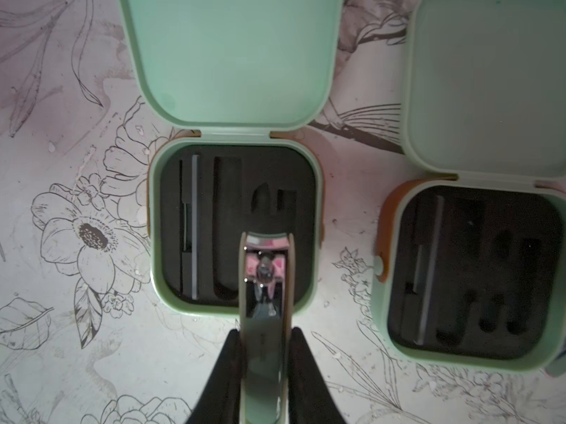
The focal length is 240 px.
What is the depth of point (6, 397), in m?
0.19
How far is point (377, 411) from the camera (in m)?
0.17
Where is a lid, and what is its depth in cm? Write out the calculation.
Pixel: (232, 62)
Edge pixels: (134, 66), (333, 66)
Span in pixels = 333 - 134 = 199 px
Real span ~ 10.9 cm
Depth = focal length * real span / span in pixels = 240 * 10.9 / 199 = 13.1 cm
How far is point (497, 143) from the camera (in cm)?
15.0
